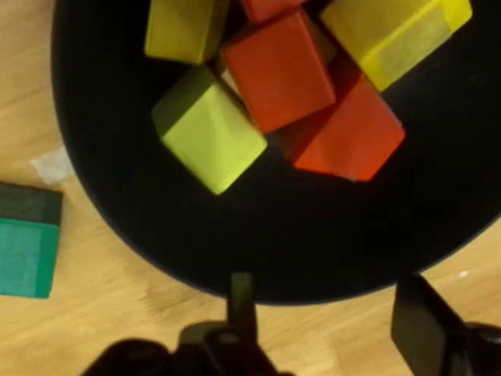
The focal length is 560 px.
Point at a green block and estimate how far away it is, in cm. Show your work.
Pixel: (10, 212)
Opposite edges: (2, 294), (13, 184)
Size in pixels = sqrt((13 - 2)^2 + (294 - 184)^2) = 111 px
Real size: about 4.7 cm
Depth = focal length * real size / size in pixels = 560 * 4.7 / 111 = 23.7 cm
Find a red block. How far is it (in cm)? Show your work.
Pixel: (273, 61)
Opposite edges: (259, 26), (303, 116)
Size in pixels = sqrt((303 - 259)^2 + (116 - 26)^2) = 100 px
Real size: about 3.3 cm
Depth = focal length * real size / size in pixels = 560 * 3.3 / 100 = 18.5 cm
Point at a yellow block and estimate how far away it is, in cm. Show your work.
Pixel: (210, 134)
Opposite edges: (170, 90), (245, 170)
Size in pixels = sqrt((245 - 170)^2 + (170 - 90)^2) = 110 px
Real size: about 4.1 cm
Depth = focal length * real size / size in pixels = 560 * 4.1 / 110 = 20.9 cm
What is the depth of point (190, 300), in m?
0.295
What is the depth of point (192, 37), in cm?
19.2
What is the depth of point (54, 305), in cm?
28.1
